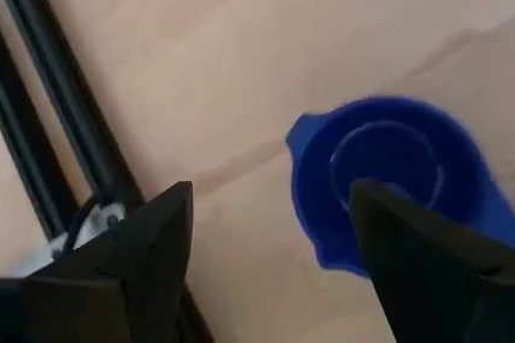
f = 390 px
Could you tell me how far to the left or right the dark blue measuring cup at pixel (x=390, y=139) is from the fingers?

right by 0.053 m

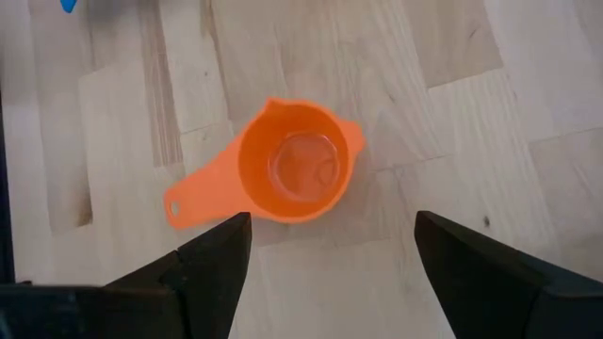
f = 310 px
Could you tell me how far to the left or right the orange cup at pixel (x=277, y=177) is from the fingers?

left by 0.029 m

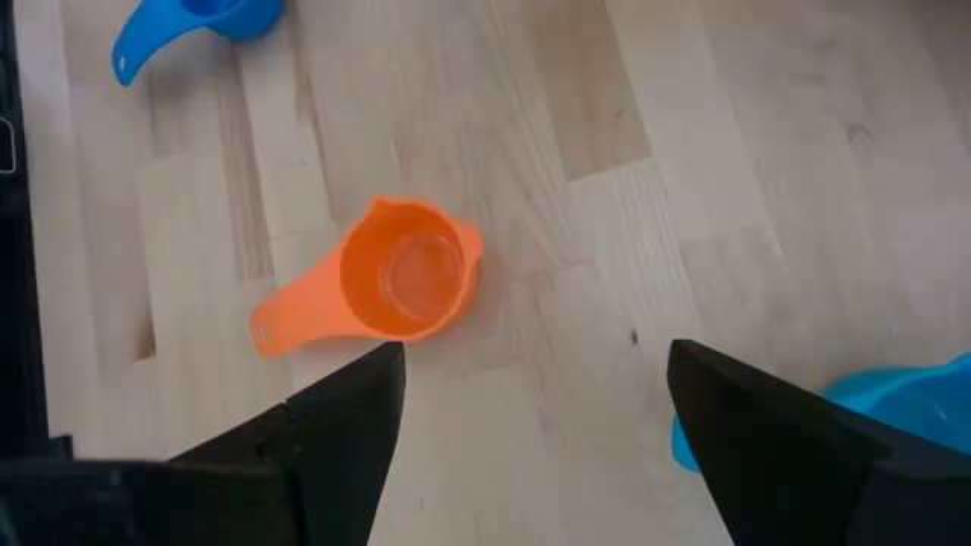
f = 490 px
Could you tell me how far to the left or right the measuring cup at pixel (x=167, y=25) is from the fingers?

left by 0.212 m

